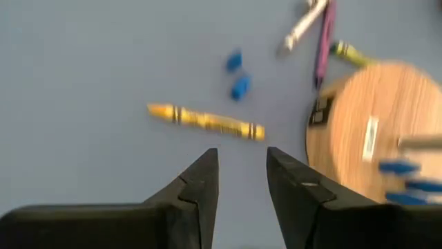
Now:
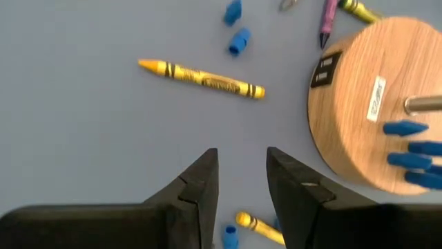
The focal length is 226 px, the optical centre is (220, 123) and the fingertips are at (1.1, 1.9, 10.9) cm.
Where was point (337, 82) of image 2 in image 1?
[332, 121]
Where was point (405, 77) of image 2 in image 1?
[396, 117]
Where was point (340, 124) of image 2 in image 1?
[337, 161]
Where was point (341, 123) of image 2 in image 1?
[338, 159]
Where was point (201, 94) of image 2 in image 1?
[205, 137]
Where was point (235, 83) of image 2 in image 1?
[236, 126]
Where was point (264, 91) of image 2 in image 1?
[264, 133]
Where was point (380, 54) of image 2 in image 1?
[372, 96]
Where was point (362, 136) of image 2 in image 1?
[359, 172]
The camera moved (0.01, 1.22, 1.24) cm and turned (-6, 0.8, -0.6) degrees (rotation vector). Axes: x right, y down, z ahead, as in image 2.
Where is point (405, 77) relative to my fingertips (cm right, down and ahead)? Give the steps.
Same point in image 1: (396, 117)
Lens distortion: small
Without the rotation = (396, 117) rotated by (6, -0.8, 0.6) degrees = (393, 95)
Shift in y = 95 − 77 = 18 px
Pixels from centre = 95 − 123 = -28 px
Depth = (focal length × move down − pixels from centre × move ahead) / shift = (226 × 1.22 − (-28) × 1.24) / 18 = (275.72 − (-34.72)) / 18 = 310.44 / 18 = 17.2 cm
Right of the camera = (x − centre x) × depth / focal length = (405 − 220) × 17.2 / 226 = 14.1 cm
Down from the camera = (y − centre y) × depth / focal length = (77 − 123) × 17.2 / 226 = -3.5 cm
From the fingertips = (right, down, depth) − fingertips = (14.1, -3.5, 17.2) − (1.1, 1.9, 10.9) = (13.0, -5.4, 6.3) cm
Between the fingers? no
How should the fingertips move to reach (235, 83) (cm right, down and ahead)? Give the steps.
Same point in image 1: (236, 126)
Lens distortion: small
Without the rotation = (236, 126) rotated by (6, -0.8, 0.6) degrees = (233, 102)
Shift in y = 102 − 83 = 19 px
Pixels from centre = 102 − 123 = -21 px
Depth = (focal length × move down − pixels from centre × move ahead) / shift = (226 × 1.22 − (-21) × 1.24) / 19 = (275.72 − (-26.04)) / 19 = 301.76 / 19 = 15.9 cm
Right of the camera = (x − centre x) × depth / focal length = (235 − 220) × 15.9 / 226 = 1.1 cm
Down from the camera = (y − centre y) × depth / focal length = (83 − 123) × 15.9 / 226 = -2.8 cm
From the fingertips = (right, down, depth) − fingertips = (1.1, -2.8, 15.9) − (1.1, 1.9, 10.9) = (0.0, -4.7, 5.0) cm
Between the fingers? no
